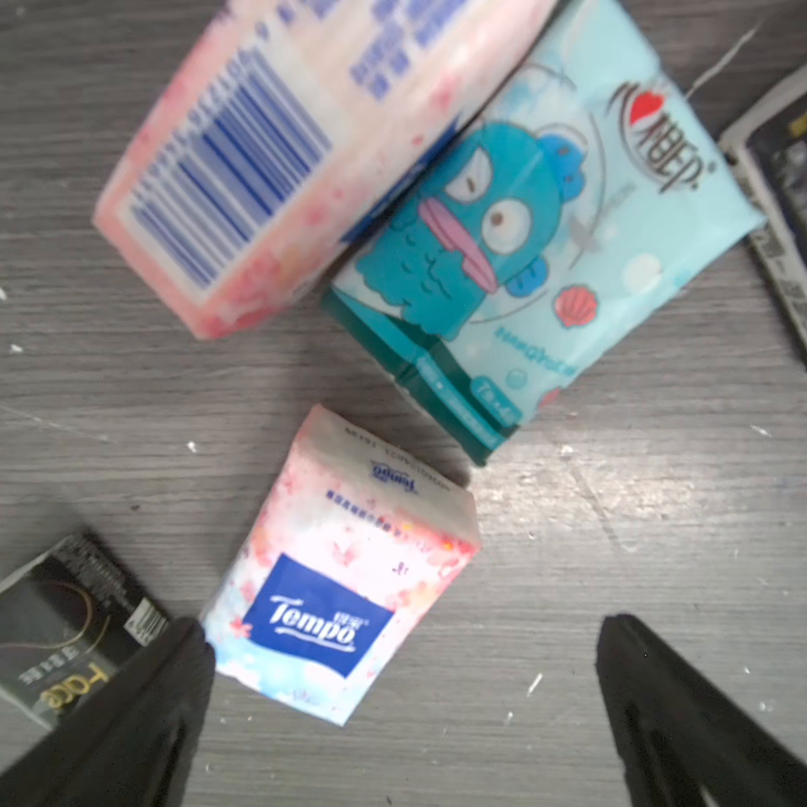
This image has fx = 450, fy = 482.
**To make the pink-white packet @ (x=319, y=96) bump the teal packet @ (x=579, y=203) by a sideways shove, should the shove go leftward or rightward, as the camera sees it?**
rightward

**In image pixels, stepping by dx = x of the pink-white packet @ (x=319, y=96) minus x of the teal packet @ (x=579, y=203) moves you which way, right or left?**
left

